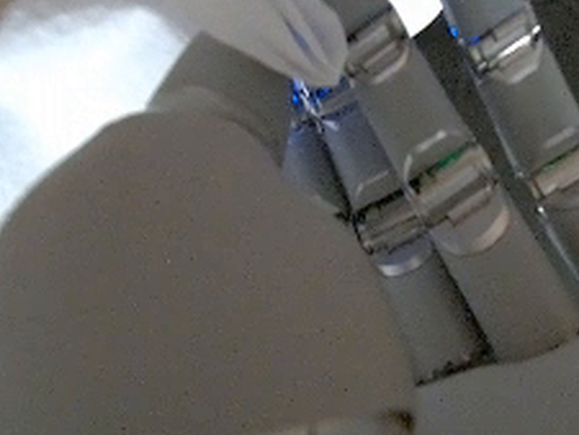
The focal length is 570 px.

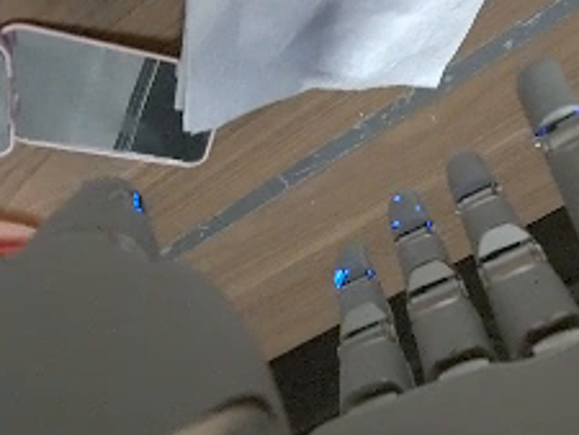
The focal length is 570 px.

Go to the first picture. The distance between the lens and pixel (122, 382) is 5.1 cm.
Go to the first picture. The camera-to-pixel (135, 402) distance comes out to 5.0 cm.
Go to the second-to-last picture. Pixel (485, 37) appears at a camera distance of 10.8 cm.
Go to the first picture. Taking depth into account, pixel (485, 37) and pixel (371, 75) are 2.3 cm apart.
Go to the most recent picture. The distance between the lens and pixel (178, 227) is 35.8 cm.
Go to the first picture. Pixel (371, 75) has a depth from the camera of 11.0 cm.
